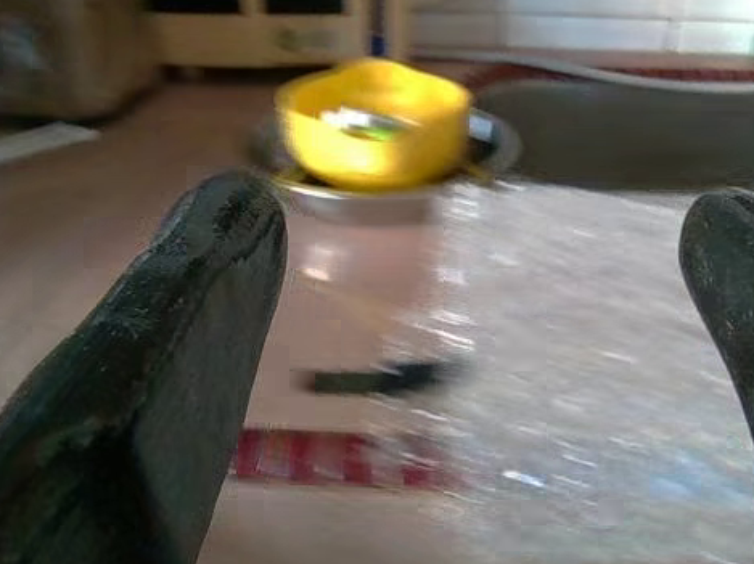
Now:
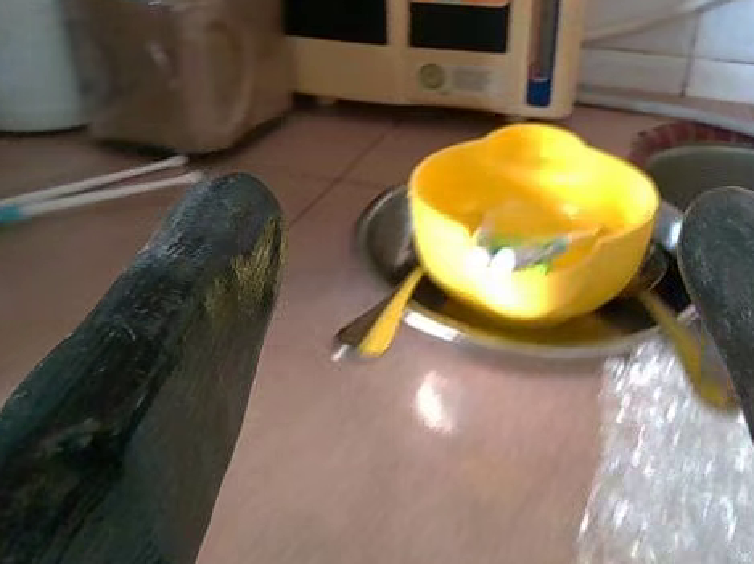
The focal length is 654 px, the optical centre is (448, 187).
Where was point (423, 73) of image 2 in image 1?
[277, 36]
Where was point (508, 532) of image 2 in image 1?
[383, 305]
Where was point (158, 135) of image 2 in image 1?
[41, 105]
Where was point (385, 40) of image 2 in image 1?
[239, 11]
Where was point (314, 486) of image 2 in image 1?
hidden
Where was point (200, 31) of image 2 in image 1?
[74, 9]
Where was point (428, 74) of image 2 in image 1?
[281, 37]
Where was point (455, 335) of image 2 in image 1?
[331, 199]
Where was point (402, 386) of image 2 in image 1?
[296, 245]
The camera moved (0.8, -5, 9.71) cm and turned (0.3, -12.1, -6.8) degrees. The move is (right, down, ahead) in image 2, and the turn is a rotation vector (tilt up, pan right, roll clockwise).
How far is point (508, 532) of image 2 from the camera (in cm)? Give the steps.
In image 1: (383, 305)
Lens distortion: small
Without the rotation = (383, 305) rotated by (-0.3, 12.1, 6.8) degrees = (508, 308)
Parallax in y = 308 - 532 = -224 px
Pixels from centre = 308 - 187 = 121 px
Depth = (focal length * move down - pixels from centre * move ahead) / parallax = (654 * (-5) - 121 * 9.71) / (-224) = (-3270 - 1174.91) / (-224) = -4444.91 / (-224) = 19.8 cm
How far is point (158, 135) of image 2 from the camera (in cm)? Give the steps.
In image 1: (41, 105)
Lens distortion: small
Without the rotation = (41, 105) rotated by (-0.3, 12.1, 6.8) degrees = (223, 81)
Parallax in x = 223 - 158 = 65 px
Pixels from centre = 223 - 448 = -225 px
Depth = (focal length * move right - pixels from centre * move ahead) / parallax = (654 * 0.8 - (-225) * 9.71) / 65 = (523.2 - (-2184.75)) / 65 = 2707.95 / 65 = 41.7 cm
